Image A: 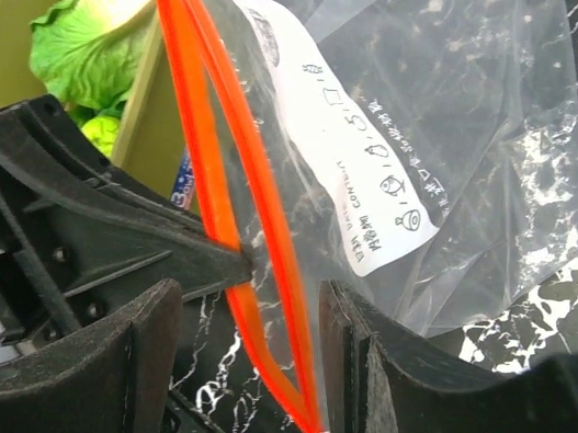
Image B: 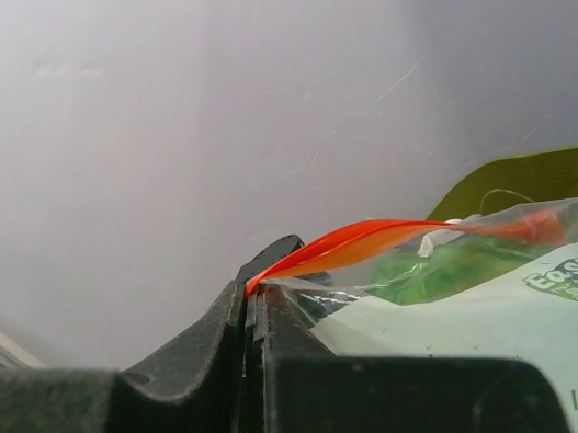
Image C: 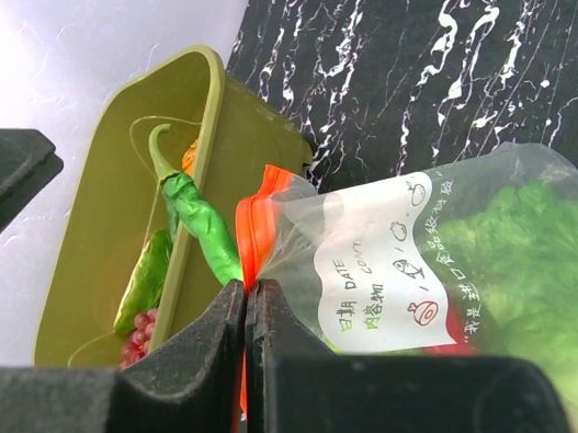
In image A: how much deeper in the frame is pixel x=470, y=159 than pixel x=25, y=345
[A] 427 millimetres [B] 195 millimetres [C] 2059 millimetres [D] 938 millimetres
[B] 195 millimetres

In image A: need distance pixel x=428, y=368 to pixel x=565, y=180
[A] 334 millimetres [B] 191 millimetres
[A] 334 millimetres

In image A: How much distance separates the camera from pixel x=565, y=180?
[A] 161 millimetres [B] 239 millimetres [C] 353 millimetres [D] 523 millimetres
[C] 353 millimetres

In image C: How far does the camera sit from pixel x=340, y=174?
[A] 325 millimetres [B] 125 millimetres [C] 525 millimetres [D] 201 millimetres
[C] 525 millimetres

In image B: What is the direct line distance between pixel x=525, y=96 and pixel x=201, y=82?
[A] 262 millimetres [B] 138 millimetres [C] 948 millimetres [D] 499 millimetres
[D] 499 millimetres

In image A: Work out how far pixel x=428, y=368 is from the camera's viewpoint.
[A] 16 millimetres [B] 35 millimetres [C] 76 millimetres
[C] 76 millimetres

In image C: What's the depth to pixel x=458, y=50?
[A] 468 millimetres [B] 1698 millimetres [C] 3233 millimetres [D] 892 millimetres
[A] 468 millimetres

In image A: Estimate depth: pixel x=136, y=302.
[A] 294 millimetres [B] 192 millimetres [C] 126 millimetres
[C] 126 millimetres

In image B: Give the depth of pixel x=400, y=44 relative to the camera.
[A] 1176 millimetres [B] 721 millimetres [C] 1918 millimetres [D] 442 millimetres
[B] 721 millimetres

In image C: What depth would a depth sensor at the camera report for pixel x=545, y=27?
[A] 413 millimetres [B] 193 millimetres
[A] 413 millimetres

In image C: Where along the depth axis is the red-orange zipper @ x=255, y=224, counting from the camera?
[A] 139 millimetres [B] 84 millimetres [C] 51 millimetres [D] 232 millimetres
[A] 139 millimetres

